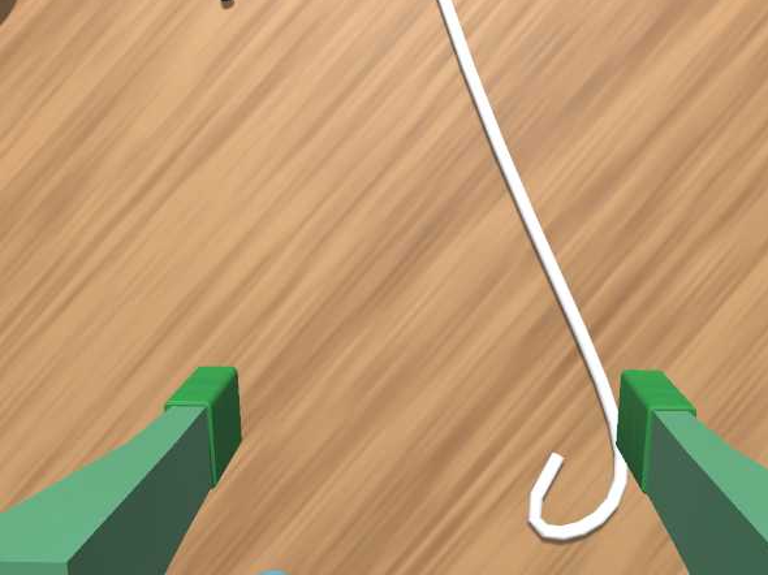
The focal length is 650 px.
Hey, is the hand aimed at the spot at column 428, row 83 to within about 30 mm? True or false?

false

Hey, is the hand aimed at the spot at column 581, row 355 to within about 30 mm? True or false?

false

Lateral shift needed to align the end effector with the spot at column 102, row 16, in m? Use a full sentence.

The lateral offset of the spot at column 102, row 16 from the gripper fingertips is 0.145 m to the left.

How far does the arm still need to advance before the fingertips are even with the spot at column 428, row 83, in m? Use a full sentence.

To be level with the spot at column 428, row 83, the gripper must still advance 0.157 m.

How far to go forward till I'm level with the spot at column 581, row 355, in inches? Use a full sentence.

The approach-axis offset between the TCP and the spot at column 581, row 355 is 4.9 in.

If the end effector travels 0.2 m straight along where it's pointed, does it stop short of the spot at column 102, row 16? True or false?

false

